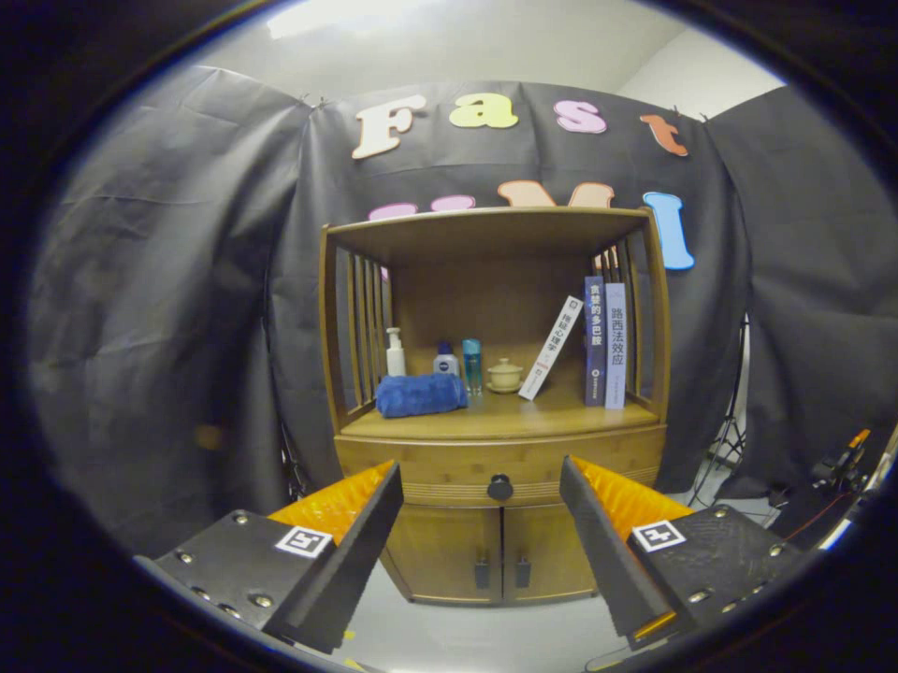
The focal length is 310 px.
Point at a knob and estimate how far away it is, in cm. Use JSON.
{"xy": [499, 484], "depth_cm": 41.0}
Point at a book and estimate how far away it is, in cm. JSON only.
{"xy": [570, 311], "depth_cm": 59.0}
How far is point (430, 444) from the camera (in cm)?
43.4
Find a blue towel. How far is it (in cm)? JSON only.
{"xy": [412, 395], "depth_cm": 54.4}
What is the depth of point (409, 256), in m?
0.653
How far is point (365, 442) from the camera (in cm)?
43.7
